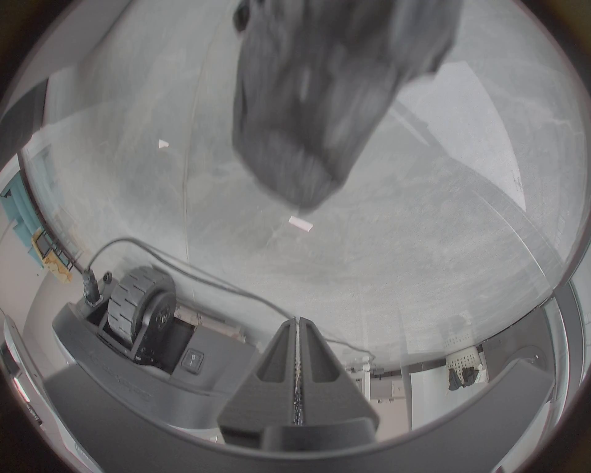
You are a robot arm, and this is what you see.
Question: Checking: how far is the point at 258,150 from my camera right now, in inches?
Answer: approx. 3.0 in

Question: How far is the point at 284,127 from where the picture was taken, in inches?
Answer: approx. 2.6 in

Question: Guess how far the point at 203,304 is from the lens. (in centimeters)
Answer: approx. 30.9 cm

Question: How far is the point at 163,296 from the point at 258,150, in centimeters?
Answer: approx. 27.9 cm

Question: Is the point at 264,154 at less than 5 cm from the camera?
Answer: nope

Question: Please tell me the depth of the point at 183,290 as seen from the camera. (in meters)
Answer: approx. 0.272 m

